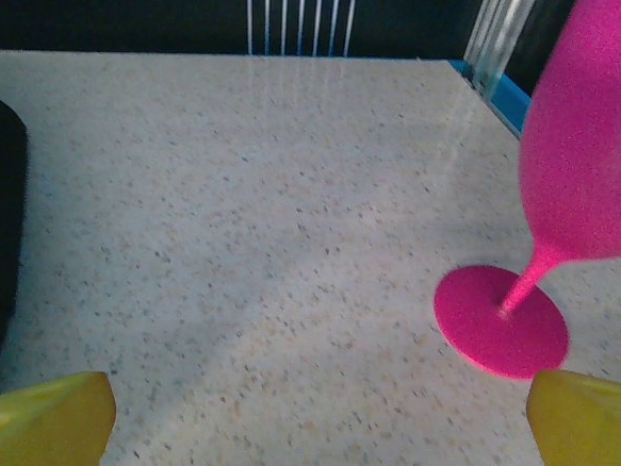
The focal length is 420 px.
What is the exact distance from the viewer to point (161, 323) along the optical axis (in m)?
0.210

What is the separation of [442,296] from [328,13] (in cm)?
35.7

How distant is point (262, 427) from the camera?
0.588 ft

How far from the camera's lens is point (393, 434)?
0.596ft

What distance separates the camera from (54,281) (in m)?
0.221

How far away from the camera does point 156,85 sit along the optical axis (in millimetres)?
380

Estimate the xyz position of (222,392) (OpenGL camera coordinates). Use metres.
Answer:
(-0.040, -0.072, -0.188)

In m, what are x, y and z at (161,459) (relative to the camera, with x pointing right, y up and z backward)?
(-0.060, -0.092, -0.166)

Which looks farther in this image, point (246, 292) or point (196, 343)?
point (246, 292)

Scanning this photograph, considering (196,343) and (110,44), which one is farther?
(110,44)

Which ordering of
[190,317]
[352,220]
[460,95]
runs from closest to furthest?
[190,317], [352,220], [460,95]

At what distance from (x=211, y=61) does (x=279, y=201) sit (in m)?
0.225

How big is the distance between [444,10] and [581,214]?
418mm

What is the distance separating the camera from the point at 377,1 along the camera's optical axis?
45.7 cm

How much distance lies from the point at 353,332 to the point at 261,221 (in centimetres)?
9.5

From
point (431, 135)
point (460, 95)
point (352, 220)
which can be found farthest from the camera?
point (460, 95)

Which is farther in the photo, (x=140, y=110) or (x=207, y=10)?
(x=207, y=10)

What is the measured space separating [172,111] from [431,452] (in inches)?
12.32

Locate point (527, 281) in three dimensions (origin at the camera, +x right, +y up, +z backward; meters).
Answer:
(0.109, -0.024, -0.207)

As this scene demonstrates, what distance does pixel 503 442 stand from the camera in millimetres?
184

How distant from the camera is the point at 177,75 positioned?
399 mm

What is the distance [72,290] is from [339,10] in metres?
0.395

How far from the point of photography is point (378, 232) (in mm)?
272
